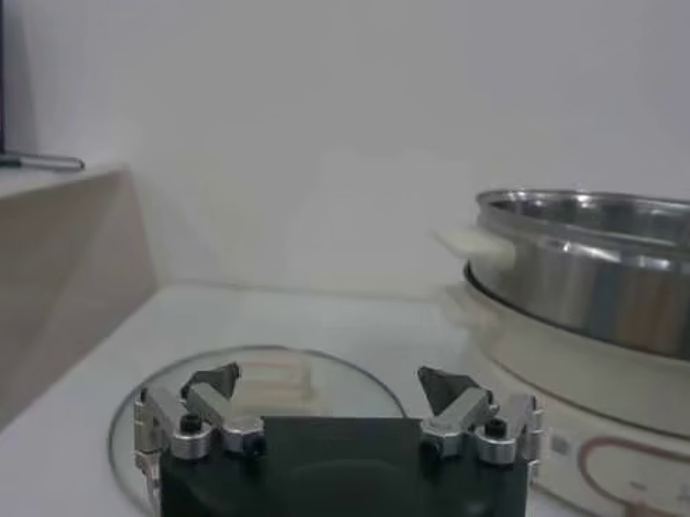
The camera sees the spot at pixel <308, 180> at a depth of 72.4 cm.
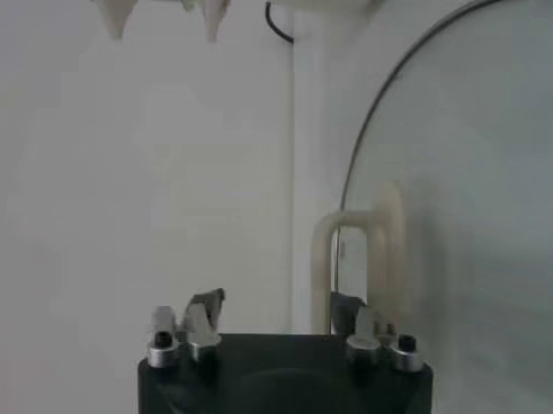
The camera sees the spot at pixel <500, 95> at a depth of 15.7 cm.
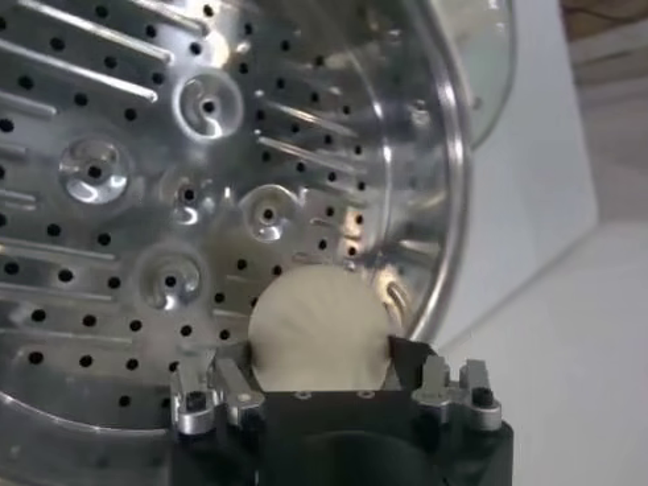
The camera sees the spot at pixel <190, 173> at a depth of 25.1 cm.
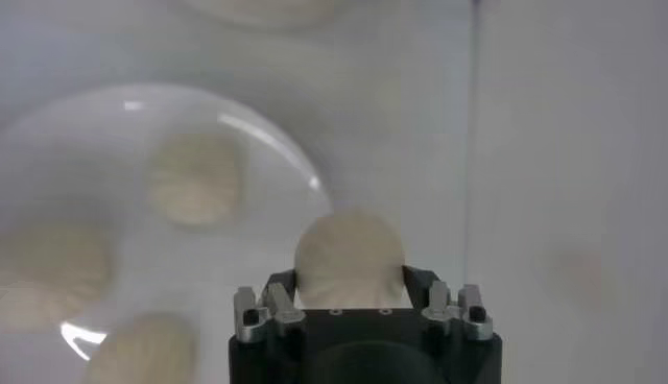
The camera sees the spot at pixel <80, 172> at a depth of 27.9 cm.
